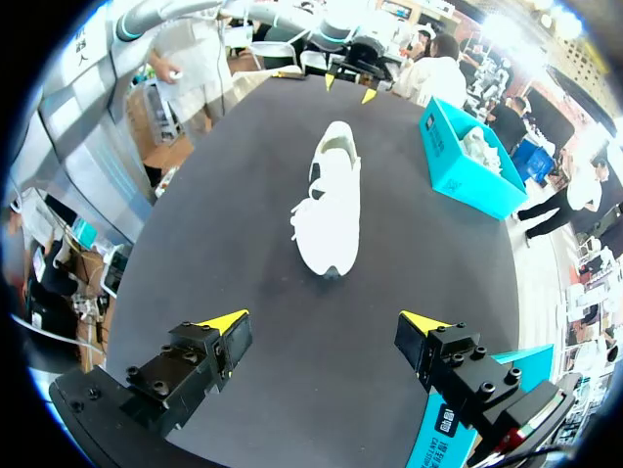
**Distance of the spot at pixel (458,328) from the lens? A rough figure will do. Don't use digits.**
seven centimetres

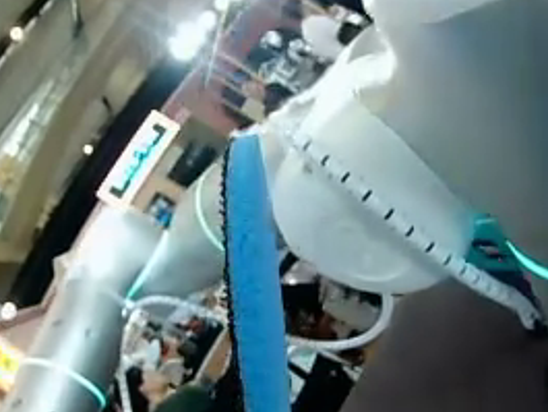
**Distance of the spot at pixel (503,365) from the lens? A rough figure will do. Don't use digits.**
fifty-six centimetres

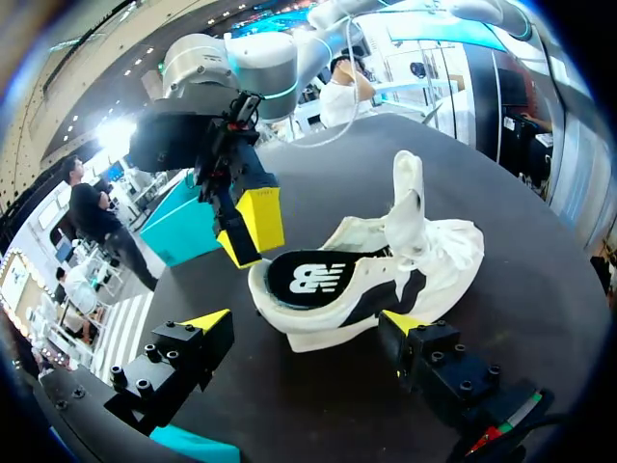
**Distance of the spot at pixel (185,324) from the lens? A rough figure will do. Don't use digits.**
seven centimetres

